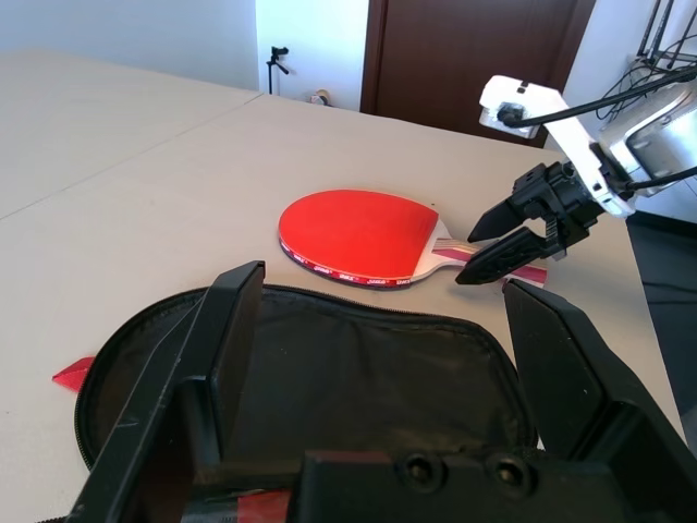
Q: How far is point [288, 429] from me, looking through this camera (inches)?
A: Approx. 10.0 inches
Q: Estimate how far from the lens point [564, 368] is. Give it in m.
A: Approx. 0.092 metres
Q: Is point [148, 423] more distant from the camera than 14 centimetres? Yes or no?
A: No
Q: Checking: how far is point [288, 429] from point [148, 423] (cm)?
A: Approx. 19.9 centimetres
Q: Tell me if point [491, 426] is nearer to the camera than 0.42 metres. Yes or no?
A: Yes
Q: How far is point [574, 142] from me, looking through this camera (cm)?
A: Approx. 29.3 centimetres
